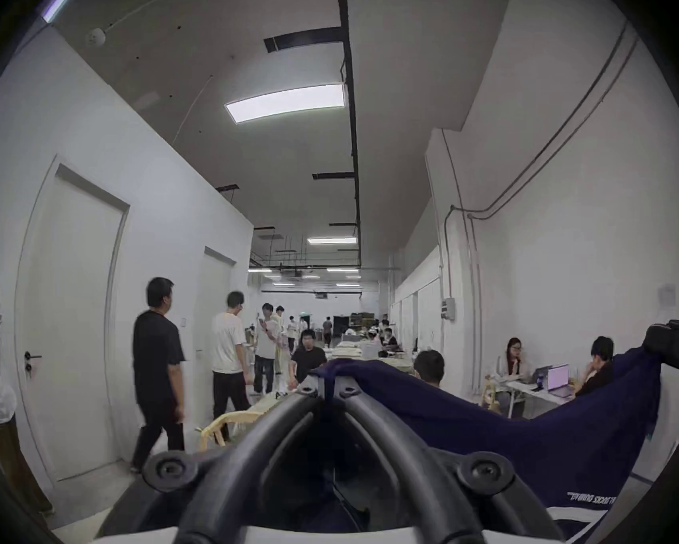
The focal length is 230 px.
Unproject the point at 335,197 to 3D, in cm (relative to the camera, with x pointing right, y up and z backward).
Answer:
(-10.9, 235.5, -688.9)

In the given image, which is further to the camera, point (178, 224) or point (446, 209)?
point (446, 209)

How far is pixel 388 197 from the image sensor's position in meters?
6.790

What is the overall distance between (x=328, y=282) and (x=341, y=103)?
6503mm

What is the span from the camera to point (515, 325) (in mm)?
2577

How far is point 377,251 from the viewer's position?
827.5 centimetres

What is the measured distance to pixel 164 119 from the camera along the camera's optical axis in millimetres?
3081

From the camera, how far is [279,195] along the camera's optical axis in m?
6.756

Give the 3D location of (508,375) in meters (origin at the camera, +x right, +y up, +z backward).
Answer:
(2.085, -1.232, -2.087)

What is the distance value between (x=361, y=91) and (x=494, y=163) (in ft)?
8.543

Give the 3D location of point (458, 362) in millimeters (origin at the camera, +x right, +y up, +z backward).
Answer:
(1942, -1429, -3156)

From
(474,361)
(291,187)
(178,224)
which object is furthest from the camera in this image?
(291,187)

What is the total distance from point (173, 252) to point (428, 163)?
17.214ft

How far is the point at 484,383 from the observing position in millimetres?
2759

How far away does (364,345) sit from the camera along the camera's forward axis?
14.568ft

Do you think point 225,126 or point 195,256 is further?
point 225,126

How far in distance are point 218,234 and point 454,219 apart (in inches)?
148.50

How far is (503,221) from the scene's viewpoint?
2.933 metres

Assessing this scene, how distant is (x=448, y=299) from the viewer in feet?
11.797

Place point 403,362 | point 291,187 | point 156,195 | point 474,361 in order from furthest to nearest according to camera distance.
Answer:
point 291,187 → point 403,362 → point 474,361 → point 156,195

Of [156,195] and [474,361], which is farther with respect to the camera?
[474,361]

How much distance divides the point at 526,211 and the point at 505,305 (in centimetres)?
143.4

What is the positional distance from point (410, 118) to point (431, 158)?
1047 millimetres
